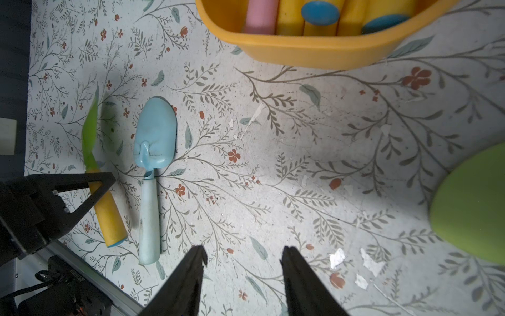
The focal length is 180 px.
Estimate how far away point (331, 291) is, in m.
0.161
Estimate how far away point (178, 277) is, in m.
0.071
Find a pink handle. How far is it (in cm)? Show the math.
Position in the image: (267, 12)
Edges: (247, 14), (276, 18)
Apparent span = √((276 - 247)² + (18 - 14)²) = 29 px
Real span ≈ 2.4 cm
Distance from the camera = focal length · real span / apparent span = 180 · 2.4 / 29 = 14.9 cm
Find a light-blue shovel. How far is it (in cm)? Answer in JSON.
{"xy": [156, 126], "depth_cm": 22.8}
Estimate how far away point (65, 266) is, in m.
0.351
